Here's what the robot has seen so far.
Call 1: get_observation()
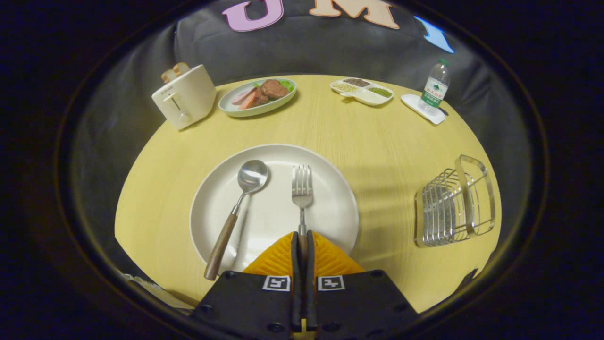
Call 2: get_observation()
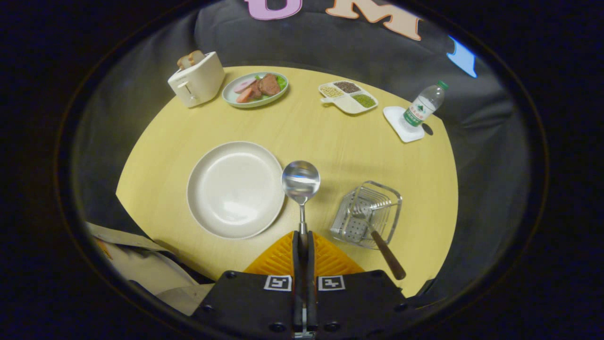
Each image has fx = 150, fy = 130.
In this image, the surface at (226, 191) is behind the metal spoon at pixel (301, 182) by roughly 118mm.
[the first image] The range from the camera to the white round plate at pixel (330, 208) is 195mm.
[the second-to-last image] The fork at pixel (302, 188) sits 202mm from the camera.
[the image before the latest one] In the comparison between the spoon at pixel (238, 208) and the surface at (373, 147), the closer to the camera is the spoon at pixel (238, 208).
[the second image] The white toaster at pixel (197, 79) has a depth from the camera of 270mm.
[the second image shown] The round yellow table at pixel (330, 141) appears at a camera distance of 355mm.
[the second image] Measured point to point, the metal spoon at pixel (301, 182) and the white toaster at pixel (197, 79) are 460mm apart.
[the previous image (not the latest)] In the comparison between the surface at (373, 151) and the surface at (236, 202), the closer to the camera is the surface at (236, 202).
